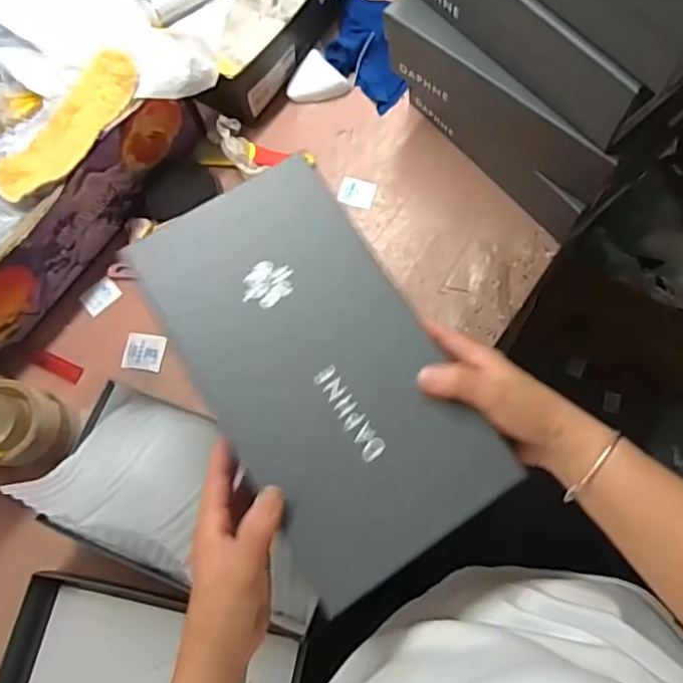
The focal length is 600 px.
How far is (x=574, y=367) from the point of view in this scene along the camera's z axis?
1.35 m

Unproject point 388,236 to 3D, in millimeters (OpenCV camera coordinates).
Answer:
(61, -134, 755)

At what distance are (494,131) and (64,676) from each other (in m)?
0.80

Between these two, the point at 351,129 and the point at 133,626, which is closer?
the point at 133,626

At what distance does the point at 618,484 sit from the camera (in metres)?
0.39

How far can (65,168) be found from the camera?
0.67 m

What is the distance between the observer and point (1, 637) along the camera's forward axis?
26.50 inches

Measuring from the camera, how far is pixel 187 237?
451 mm

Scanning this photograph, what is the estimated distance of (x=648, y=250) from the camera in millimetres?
1054

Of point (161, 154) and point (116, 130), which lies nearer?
point (116, 130)

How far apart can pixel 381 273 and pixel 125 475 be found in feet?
1.07

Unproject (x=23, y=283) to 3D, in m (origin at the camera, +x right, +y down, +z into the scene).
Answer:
(-0.350, -0.065, 0.699)

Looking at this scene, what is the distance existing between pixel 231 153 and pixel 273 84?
0.12 m

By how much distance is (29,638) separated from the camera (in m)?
0.67

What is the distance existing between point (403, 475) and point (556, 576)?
15.6 centimetres

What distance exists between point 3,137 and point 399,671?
0.69 m

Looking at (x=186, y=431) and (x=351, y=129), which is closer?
(x=186, y=431)

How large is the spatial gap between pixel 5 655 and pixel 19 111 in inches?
22.75

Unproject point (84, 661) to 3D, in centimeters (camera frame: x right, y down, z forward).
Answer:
(-27.8, 35.0, 70.3)

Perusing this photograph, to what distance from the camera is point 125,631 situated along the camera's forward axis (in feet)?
2.38

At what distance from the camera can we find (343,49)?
31.54 inches

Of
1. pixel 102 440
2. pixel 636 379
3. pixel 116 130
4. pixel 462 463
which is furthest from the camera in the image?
pixel 636 379

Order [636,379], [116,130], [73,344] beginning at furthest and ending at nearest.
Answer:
[636,379], [73,344], [116,130]
